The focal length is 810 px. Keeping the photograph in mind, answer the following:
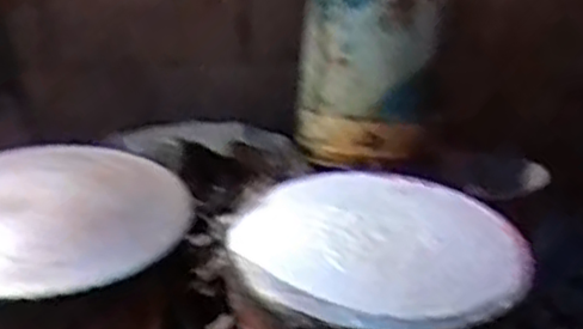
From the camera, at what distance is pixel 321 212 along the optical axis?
1052 millimetres

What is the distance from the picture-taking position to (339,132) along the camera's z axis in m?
1.471

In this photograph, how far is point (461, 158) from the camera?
1.561 meters

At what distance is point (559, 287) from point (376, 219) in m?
0.730

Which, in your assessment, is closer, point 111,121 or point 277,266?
point 277,266

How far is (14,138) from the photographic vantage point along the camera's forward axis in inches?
64.28

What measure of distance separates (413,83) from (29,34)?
28.95 inches

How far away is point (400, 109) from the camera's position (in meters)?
1.436

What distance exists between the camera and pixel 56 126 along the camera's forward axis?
164.1 centimetres

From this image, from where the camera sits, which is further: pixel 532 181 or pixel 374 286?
pixel 532 181

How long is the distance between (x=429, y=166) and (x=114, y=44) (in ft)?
2.174

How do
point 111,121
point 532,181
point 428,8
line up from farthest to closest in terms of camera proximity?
point 111,121
point 532,181
point 428,8

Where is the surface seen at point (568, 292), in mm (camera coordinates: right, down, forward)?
(560, 259, 1630)

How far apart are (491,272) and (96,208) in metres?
0.508

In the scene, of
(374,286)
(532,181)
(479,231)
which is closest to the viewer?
(374,286)

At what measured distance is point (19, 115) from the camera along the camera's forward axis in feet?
5.303

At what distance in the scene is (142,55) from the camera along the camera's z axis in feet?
5.391

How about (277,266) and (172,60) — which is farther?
(172,60)

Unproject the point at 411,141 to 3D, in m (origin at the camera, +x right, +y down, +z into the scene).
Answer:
(0.218, -0.041, 1.475)

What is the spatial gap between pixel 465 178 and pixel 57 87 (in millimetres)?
825

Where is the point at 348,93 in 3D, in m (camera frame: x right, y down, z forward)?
(0.100, -0.124, 1.426)

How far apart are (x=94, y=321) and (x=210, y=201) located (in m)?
0.509

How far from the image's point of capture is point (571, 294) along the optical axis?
163.1 centimetres
